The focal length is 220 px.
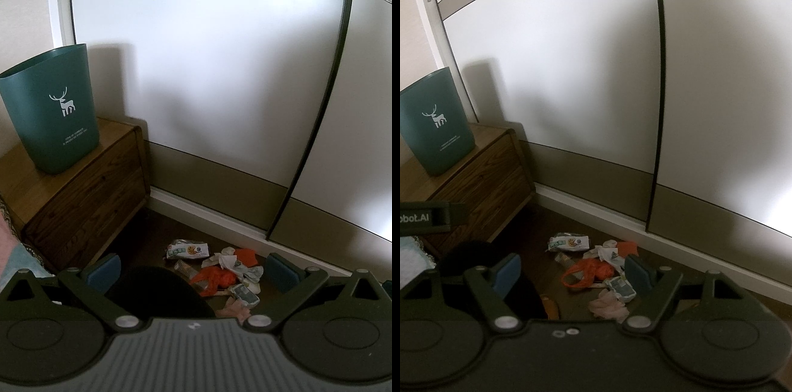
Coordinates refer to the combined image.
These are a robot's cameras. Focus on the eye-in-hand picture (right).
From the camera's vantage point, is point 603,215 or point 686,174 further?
point 603,215

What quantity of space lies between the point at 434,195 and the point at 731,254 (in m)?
0.947

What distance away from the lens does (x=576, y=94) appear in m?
0.588

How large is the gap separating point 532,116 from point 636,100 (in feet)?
1.293

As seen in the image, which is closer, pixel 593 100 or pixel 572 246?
pixel 593 100

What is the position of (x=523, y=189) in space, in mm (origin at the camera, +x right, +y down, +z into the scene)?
(-298, -29, 895)

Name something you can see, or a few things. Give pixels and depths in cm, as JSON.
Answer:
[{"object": "wooden nightstand", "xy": [488, 180], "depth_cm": 72.1}, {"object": "orange plastic bag", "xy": [591, 271], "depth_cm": 77.6}, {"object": "pink tissue", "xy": [606, 304], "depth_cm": 67.4}, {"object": "biscuit wrapper", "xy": [568, 242], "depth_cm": 85.8}, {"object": "small blue-white packet", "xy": [622, 288], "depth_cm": 72.9}, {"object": "white deer", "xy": [439, 119], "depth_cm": 50.0}]

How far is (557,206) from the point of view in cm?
98.7

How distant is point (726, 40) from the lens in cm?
28.8

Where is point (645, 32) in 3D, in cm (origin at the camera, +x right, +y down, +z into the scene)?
(11.2, -34.4, 37.5)

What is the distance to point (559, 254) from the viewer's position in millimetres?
848

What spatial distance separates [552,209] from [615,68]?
2.344 feet

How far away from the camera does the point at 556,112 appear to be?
2.217ft

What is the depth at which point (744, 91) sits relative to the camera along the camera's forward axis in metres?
0.336

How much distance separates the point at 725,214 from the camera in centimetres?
55.4

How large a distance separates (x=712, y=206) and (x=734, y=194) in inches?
3.08

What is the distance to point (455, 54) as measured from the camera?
67.7 centimetres

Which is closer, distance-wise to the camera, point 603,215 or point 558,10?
point 558,10
